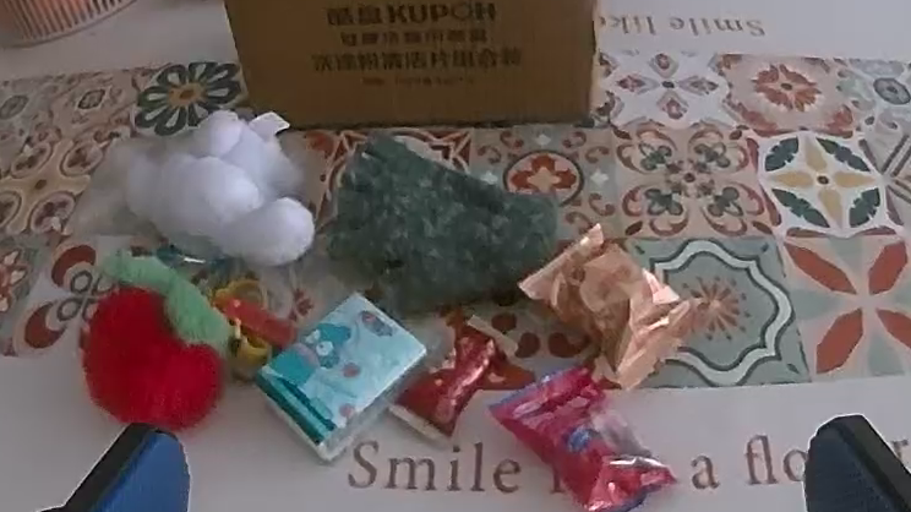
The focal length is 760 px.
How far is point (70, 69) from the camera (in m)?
0.61
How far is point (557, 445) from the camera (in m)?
0.32
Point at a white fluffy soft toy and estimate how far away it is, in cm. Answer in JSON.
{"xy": [221, 185], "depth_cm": 40.6}
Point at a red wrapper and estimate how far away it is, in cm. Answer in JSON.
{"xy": [560, 417], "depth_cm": 33.1}
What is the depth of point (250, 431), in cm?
35.5
